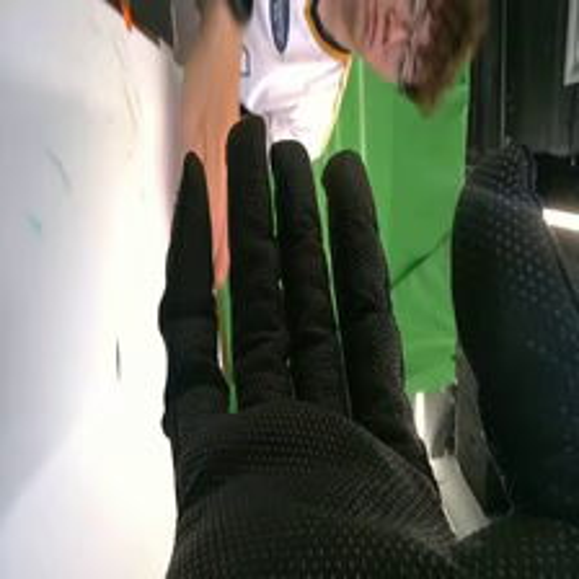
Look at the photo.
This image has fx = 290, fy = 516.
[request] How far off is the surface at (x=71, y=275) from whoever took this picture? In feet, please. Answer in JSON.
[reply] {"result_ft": 0.6}
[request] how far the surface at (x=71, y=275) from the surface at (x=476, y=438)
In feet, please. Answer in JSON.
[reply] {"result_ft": 12.7}
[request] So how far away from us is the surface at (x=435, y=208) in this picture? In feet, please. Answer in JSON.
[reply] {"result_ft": 5.0}
